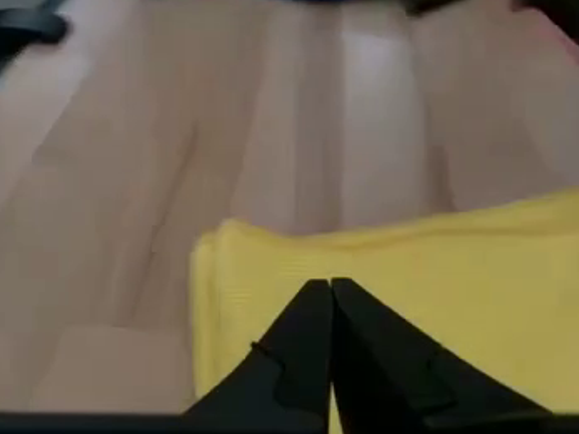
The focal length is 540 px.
depth from camera for the point at (x=79, y=37)
(in cm) Digits only. 31.8
Measured from the camera, is the point at (x=453, y=373) farther than the point at (x=387, y=242)? Write 1 for yes and 0 for no. 0
Which is at less depth: the point at (x=284, y=141) or the point at (x=77, y=64)? point at (x=284, y=141)
For this image, determine the depth of the point at (x=327, y=47). (in cm) Digits only. 32.4
What is the direct line distance between the point at (x=72, y=363) and the point at (x=79, y=37) in cm? Digits only. 22.1
Is distance camera to the point at (x=72, y=363) smaller than 26 cm? Write 1 for yes and 0 for no. 1
Estimate the real-world distance between the point at (x=453, y=373) and the point at (x=387, y=242). (in cm) Digits only. 14.1
